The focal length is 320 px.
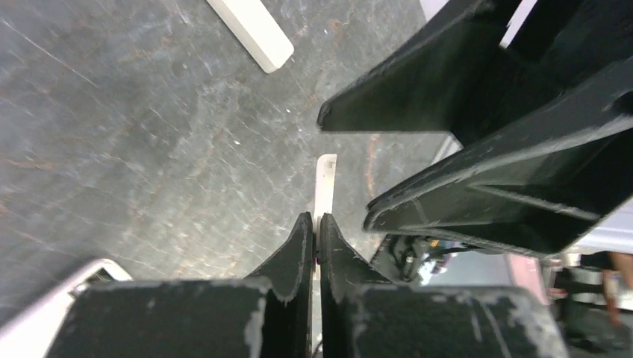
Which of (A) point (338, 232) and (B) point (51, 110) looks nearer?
(A) point (338, 232)

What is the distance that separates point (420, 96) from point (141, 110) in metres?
0.201

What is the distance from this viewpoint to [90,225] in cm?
21.3

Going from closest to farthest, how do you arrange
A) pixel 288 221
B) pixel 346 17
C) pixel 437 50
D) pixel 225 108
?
pixel 437 50 → pixel 225 108 → pixel 288 221 → pixel 346 17

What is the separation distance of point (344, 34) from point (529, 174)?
1.167 feet

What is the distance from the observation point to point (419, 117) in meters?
0.165

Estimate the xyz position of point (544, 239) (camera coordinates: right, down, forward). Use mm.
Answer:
(88, 24, 127)

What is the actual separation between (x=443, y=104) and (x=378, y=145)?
0.932 feet

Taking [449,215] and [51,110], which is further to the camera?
[51,110]

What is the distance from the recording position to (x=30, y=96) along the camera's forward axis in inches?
7.69

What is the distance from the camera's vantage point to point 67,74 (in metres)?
0.209

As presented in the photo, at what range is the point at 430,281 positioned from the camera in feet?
1.710

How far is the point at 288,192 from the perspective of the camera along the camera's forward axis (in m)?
0.332

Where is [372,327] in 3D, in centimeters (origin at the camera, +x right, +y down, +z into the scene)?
(0.5, 1.5, 3.2)

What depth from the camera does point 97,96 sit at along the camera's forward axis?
0.219m

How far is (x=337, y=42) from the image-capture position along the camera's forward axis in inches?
15.77

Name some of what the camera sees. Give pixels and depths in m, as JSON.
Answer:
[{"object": "thin white battery cover", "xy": [326, 183], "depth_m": 0.134}]

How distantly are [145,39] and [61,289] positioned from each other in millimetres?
183
